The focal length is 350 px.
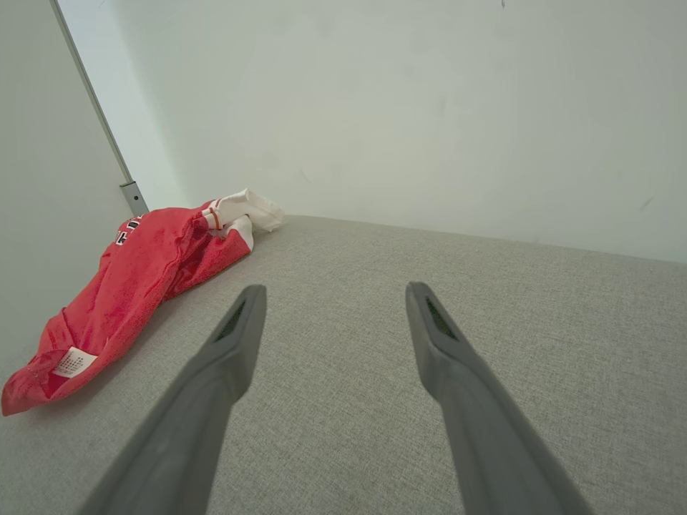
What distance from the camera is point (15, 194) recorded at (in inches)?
31.59

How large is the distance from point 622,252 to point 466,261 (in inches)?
11.11

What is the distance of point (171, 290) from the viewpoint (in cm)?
38.1

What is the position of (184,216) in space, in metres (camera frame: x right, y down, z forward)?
(-0.183, -0.047, 0.412)

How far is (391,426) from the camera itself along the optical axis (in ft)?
0.621

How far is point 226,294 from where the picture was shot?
1.199 ft

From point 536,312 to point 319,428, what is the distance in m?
0.171

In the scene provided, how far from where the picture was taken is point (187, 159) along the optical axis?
1012 mm

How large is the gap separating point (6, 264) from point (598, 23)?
1.169 m

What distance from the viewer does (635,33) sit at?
1.221 feet

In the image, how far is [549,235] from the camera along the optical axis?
1.652ft

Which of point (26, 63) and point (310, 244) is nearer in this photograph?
point (310, 244)

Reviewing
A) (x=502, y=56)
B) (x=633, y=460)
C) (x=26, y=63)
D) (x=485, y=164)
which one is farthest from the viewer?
(x=26, y=63)

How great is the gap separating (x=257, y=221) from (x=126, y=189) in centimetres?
71.3

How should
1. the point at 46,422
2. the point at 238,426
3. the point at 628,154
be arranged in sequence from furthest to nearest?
the point at 628,154 → the point at 46,422 → the point at 238,426

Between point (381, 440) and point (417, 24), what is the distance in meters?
0.541

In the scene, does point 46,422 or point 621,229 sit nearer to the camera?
point 46,422

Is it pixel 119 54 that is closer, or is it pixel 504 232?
pixel 504 232

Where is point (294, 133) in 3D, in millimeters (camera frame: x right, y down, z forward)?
(-98, -249, 727)

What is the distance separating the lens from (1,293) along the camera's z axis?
31.06 inches

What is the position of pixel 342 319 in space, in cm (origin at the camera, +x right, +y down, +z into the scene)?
(-0.1, 5.0, 28.1)

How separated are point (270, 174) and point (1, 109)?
1.992 ft

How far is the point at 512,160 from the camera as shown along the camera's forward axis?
19.58 inches
